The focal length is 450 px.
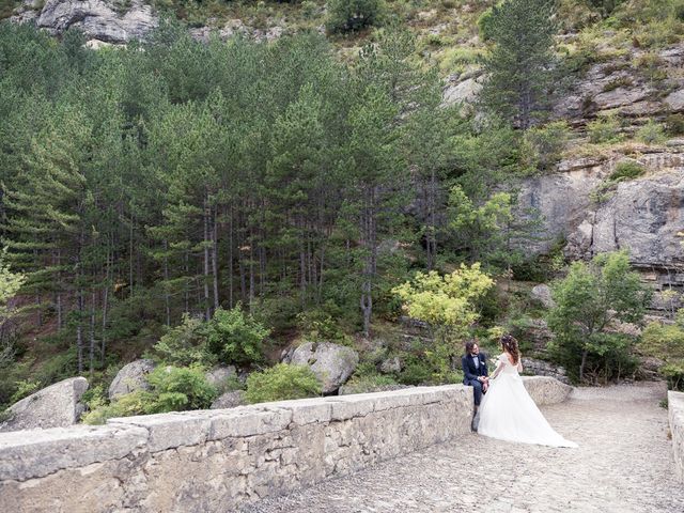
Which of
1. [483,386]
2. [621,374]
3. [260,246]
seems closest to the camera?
[483,386]

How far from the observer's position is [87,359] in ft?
76.2

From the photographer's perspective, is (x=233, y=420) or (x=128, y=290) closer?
(x=233, y=420)

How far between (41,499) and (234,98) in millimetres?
28523

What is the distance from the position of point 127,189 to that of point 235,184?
6.01 m

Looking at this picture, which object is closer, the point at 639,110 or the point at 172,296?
the point at 172,296

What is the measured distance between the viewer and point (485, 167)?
25.8 m

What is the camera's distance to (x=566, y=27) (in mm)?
41344

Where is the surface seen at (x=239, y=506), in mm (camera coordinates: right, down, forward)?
(-895, 2189, 3971)

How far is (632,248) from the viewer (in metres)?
23.2

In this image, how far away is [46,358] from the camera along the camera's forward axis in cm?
2384

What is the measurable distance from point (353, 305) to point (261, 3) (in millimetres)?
62322

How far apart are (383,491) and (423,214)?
22.7m

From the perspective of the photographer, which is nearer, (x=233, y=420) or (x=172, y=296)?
(x=233, y=420)

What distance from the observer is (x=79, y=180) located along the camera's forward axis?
22281 mm

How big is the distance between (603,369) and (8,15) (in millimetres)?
86036

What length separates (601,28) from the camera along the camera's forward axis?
37656mm

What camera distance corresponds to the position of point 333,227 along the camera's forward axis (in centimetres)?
2238

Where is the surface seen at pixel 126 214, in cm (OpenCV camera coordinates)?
(-1236, -242, 2598)

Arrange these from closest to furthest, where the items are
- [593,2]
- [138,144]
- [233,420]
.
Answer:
[233,420] < [138,144] < [593,2]

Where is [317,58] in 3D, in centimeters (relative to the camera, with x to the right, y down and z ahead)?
(-169, -1392, 3178)

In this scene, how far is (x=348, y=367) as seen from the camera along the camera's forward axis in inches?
695

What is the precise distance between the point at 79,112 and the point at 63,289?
31.5ft
